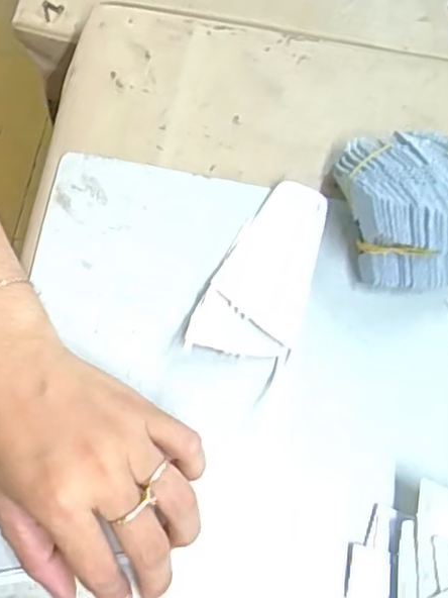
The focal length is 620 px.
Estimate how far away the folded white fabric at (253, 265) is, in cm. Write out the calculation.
Endpoints: (288, 181), (233, 355)
True size ≈ 10.0 cm
Size in pixels = √((288 - 233)² + (355 - 181)²) = 182 px
Depth = focal length × true size / size in pixels = 620 × 10.0 / 182 = 34.1 cm
